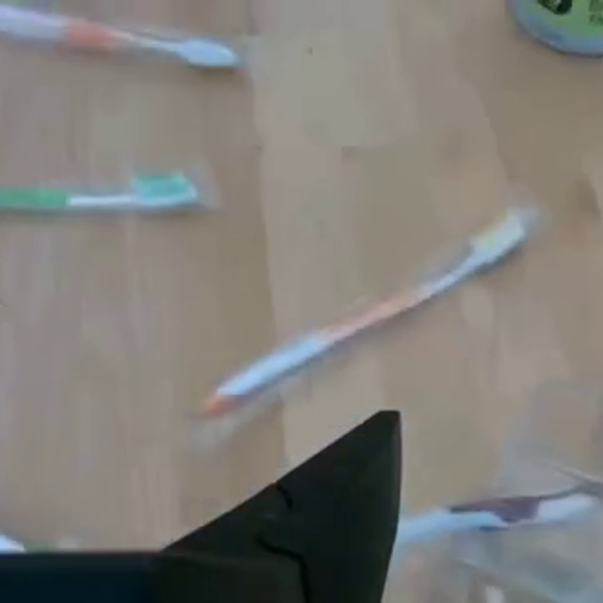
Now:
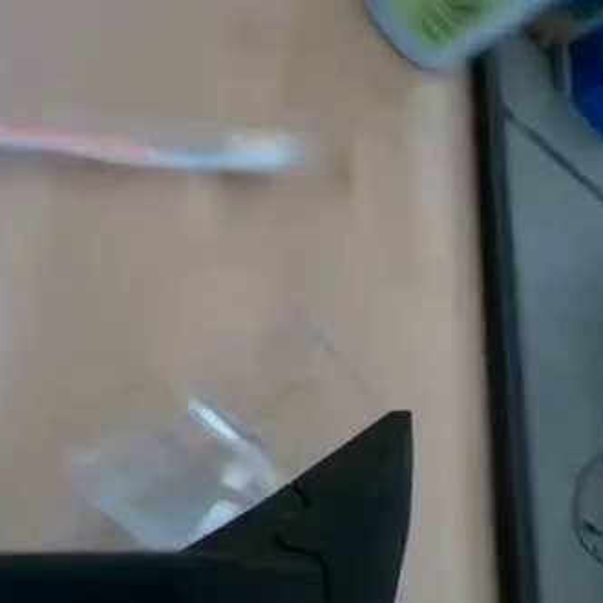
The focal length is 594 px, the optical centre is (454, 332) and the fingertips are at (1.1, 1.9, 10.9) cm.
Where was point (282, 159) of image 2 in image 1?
[523, 230]
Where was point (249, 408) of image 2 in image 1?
[579, 457]
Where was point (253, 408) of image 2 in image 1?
[582, 456]
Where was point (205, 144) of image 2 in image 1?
[457, 256]
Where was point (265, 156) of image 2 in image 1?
[508, 235]
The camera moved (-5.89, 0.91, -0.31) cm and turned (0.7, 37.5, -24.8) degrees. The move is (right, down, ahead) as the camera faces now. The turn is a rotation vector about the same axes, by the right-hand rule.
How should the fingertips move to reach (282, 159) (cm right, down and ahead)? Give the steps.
Match in image 1: (523, 230)
Lens distortion: small
Without the rotation = (523, 230) rotated by (-0.7, -37.5, 24.8) degrees = (158, 176)
Disparity in x = 158 - 282 = -124 px
Pixels from centre = 158 - 454 = -296 px
Depth = (focal length * move right - pixels from centre * move ahead) / disparity = (594 * (-5.89) - (-296) * (-0.31)) / (-124) = (-3498.66 - 91.76) / (-124) = -3590.42 / (-124) = 29.0 cm
Right of the camera = (x - centre x) * depth / focal length = (282 - 454) * 29.0 / 594 = -8.4 cm
Down from the camera = (y - centre y) * depth / focal length = (159 - 332) * 29.0 / 594 = -8.4 cm
From the fingertips = (right, down, depth) - fingertips = (-8.4, -8.4, 29.0) - (1.1, 1.9, 10.9) = (-9.5, -10.3, 18.1) cm
Between the fingers? no
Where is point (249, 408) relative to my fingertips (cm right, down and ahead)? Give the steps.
Match in image 1: (579, 457)
Lens distortion: small
Without the rotation = (579, 457) rotated by (-0.7, -37.5, 24.8) degrees = (104, 433)
Disparity in x = 104 - 249 = -145 px
Pixels from centre = 104 - 454 = -350 px
Depth = (focal length * move right - pixels from centre * move ahead) / disparity = (594 * (-5.89) - (-350) * (-0.31)) / (-145) = (-3498.66 - 108.5) / (-145) = -3607.16 / (-145) = 24.9 cm
Right of the camera = (x - centre x) * depth / focal length = (249 - 454) * 24.9 / 594 = -8.6 cm
Down from the camera = (y - centre y) * depth / focal length = (408 - 332) * 24.9 / 594 = 3.2 cm
From the fingertips = (right, down, depth) - fingertips = (-8.6, 3.2, 24.9) - (1.1, 1.9, 10.9) = (-9.7, 1.3, 14.0) cm
Between the fingers? no
